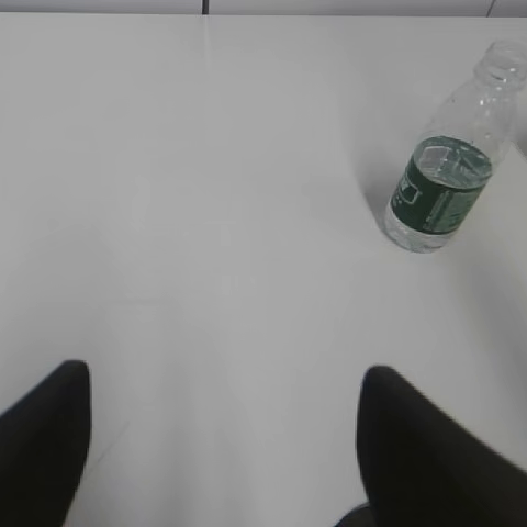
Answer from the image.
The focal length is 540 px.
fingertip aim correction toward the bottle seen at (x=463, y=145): Right 17 centimeters, then up 0 centimeters.
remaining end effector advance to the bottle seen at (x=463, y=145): 28 centimeters.
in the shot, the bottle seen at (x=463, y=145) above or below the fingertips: Above.
